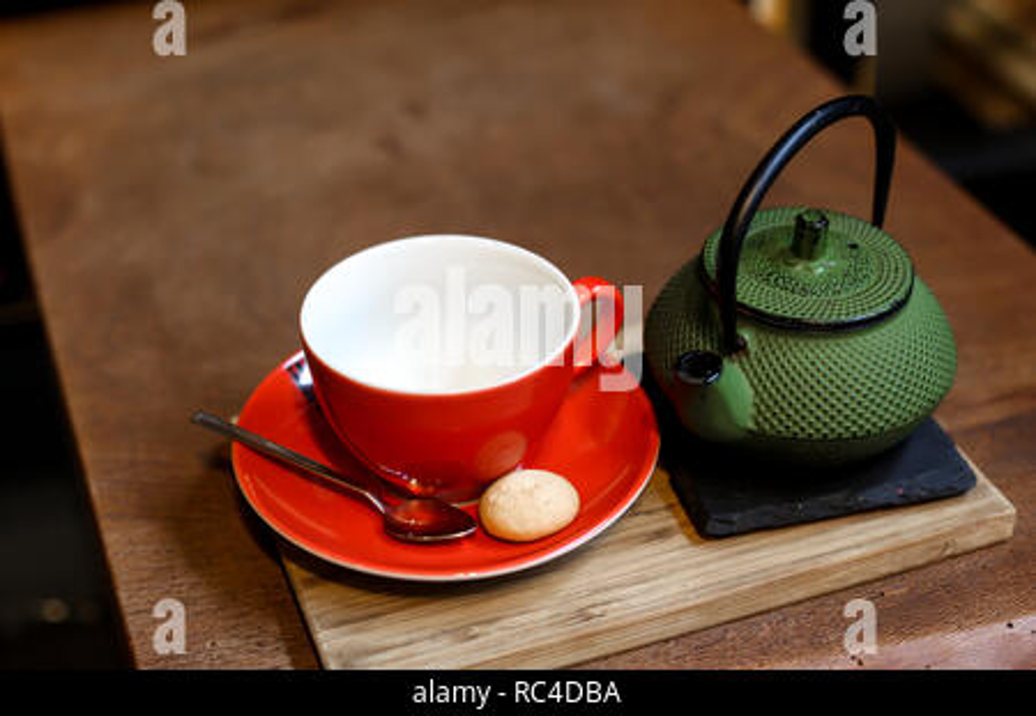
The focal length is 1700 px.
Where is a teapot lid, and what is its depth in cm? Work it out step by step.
Position in the image: (816, 270)
Opposite edges: (703, 259), (912, 279)
Span in the image = √((912 − 703)² + (279 − 259)²) = 210 px
Actual span ≈ 7.5 cm
Depth = focal length × actual span ÷ span in the image = 1700 × 7.5 ÷ 210 = 60.7 cm
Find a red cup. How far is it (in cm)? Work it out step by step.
Position in the image: (445, 367)
Opposite edges: (314, 383), (620, 321)
Span in the image = √((620 − 314)² + (383 − 321)²) = 312 px
Actual span ≈ 11.8 cm
Depth = focal length × actual span ÷ span in the image = 1700 × 11.8 ÷ 312 = 64.3 cm
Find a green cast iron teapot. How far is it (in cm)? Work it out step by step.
Position in the image: (802, 321)
Opposite edges: (774, 459), (857, 95)
Span in the image = √((857 − 774)² + (459 − 95)²) = 373 px
Actual span ≈ 13.2 cm
Depth = focal length × actual span ÷ span in the image = 1700 × 13.2 ÷ 373 = 60.2 cm
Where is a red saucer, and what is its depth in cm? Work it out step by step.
Position in the image: (357, 532)
Opposite edges: (242, 491), (652, 468)
Span in the image = √((652 − 242)² + (491 − 468)²) = 411 px
Actual span ≈ 15.3 cm
Depth = focal length × actual span ÷ span in the image = 1700 × 15.3 ÷ 411 = 63.3 cm
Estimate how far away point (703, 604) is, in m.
0.60
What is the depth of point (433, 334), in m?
0.68
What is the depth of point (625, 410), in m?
0.66
